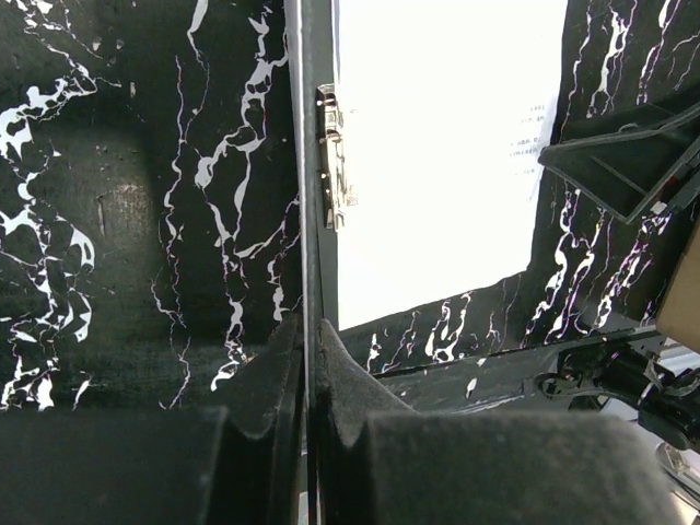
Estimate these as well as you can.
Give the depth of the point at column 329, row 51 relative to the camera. 0.296 m
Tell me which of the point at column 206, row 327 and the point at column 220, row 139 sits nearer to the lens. The point at column 220, row 139
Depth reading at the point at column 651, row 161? 0.330 m
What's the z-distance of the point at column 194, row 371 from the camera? 0.351 m
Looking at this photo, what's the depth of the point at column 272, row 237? 0.339 m
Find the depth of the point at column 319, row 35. 0.289 m
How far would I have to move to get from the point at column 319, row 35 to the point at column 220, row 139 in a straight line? 0.088 m
